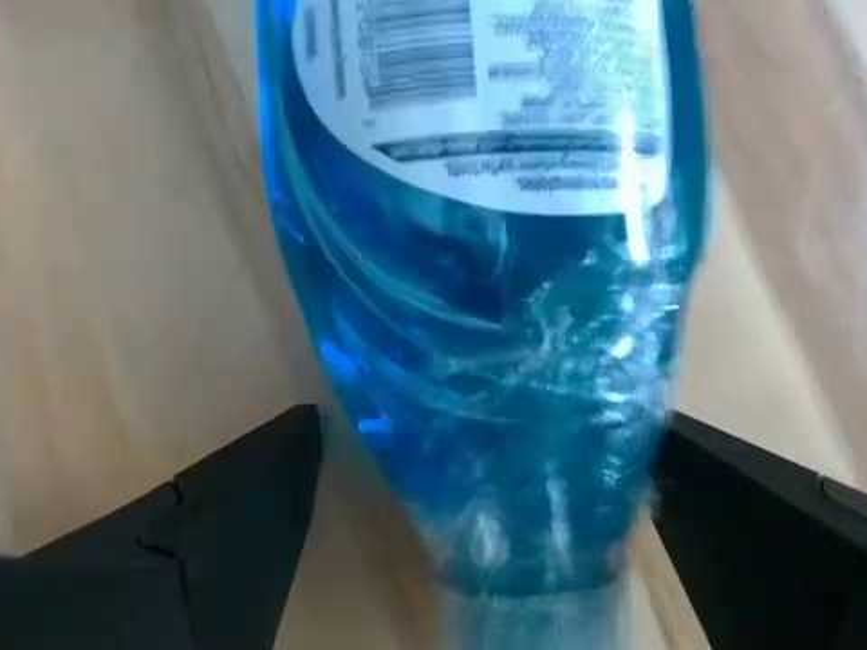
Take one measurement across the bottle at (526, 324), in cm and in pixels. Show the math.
Actual span ≈ 5.5 cm
Edges: (307, 324), (680, 324)
Apparent span = 680 - 307 = 373 px
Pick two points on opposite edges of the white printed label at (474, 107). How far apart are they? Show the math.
Actual span ≈ 5.1 cm
Edges: (313, 107), (669, 107)
Apparent span = 669 - 313 = 356 px
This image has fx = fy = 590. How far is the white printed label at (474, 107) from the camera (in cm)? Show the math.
Distance = focal length * actual span / apparent span = 590 * 5.1 / 356 = 8.5 cm
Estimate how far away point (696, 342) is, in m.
0.124
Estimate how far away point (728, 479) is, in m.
0.077
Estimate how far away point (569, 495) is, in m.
0.084
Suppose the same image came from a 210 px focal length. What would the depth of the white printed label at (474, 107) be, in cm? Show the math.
Distance = focal length * actual span / apparent span = 210 * 5.1 / 356 = 3.0 cm
